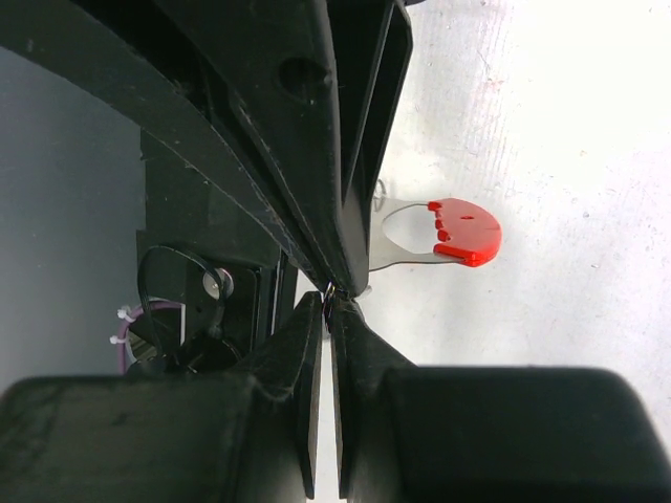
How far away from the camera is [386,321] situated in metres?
0.347

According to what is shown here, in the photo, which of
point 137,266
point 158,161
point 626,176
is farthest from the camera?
point 137,266

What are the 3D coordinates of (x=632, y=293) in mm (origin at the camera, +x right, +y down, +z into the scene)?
(216, 32, 294)

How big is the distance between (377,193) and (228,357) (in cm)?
19.1

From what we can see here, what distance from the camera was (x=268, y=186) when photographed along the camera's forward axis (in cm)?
9.1

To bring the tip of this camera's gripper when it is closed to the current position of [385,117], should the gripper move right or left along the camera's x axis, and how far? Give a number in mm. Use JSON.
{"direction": "right", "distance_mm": 18}

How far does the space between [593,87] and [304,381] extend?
294 millimetres

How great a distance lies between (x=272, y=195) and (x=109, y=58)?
0.134 feet

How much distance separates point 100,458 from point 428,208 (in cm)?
29.6

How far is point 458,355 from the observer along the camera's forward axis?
338 mm

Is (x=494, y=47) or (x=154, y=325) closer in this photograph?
(x=494, y=47)

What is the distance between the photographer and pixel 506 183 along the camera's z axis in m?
0.297

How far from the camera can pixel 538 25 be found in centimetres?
26.9

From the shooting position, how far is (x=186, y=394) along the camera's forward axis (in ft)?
0.106

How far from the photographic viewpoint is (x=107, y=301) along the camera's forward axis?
41.8 cm

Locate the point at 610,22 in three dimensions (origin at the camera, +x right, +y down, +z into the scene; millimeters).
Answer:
(176, -144, 259)

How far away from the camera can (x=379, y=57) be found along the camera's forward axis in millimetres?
97

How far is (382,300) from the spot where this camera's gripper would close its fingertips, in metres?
0.200

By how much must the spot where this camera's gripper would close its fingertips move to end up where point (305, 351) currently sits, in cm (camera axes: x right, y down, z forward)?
(-0.3, 0.3, -5.9)

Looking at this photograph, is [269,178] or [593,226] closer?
[269,178]

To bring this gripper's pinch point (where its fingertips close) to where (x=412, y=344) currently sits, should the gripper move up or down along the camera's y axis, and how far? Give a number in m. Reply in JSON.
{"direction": "down", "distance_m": 0.060}

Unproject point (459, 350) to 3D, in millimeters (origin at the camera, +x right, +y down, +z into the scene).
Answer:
(103, 82, 337)

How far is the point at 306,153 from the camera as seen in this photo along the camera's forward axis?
80mm

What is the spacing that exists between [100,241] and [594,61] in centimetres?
43.7

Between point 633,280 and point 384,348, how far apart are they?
28.5 cm

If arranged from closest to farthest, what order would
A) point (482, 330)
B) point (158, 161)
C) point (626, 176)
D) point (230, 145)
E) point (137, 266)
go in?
point (230, 145) → point (626, 176) → point (482, 330) → point (158, 161) → point (137, 266)

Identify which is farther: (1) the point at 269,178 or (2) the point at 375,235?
(2) the point at 375,235
